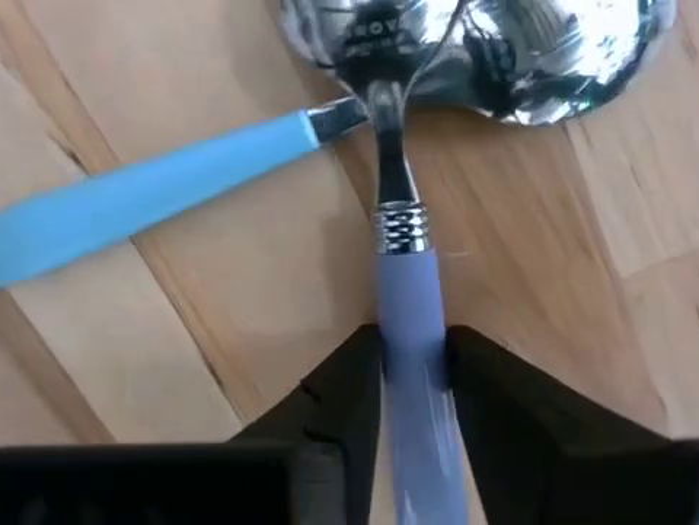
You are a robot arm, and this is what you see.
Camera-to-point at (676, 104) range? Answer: 8.1 centimeters
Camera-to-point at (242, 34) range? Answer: 8.8 centimeters
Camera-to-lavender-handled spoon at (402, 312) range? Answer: 8.9 centimeters
